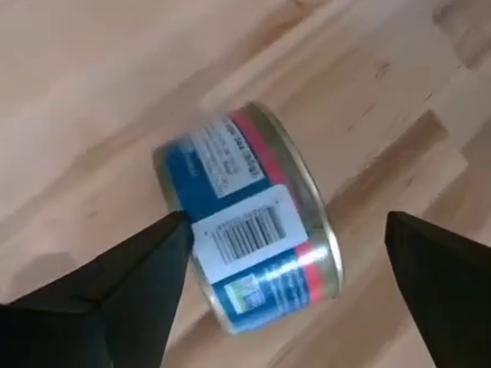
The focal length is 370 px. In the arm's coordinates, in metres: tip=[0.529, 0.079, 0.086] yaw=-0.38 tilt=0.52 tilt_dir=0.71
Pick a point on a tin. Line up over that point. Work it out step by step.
Tin: pixel (235, 180)
Where the gripper would land: (286, 226)
Gap right in the image: about -0.015 m
Gap up in the image: about 0.014 m
Image right, in the arm's axes = (cos(yaw), sin(yaw)) = (cos(-0.38), sin(-0.38)) = (0.929, -0.371)
Image up, in the arm's axes = (-sin(yaw), cos(yaw)) = (0.371, 0.929)
Move = gap right * image right + gap up * image up = -0.015 * (0.929, -0.371) + 0.014 * (0.371, 0.929) = (-0.009, 0.019) m
Target = tip + move = (0.529, 0.079) + (-0.009, 0.019) = (0.520, 0.098) m
Distance to move = sqrt((-0.009)^2 + 0.019^2) = 0.021 m
Lined up already (within 0.02 m)? 0.021 >= 0.02, so no
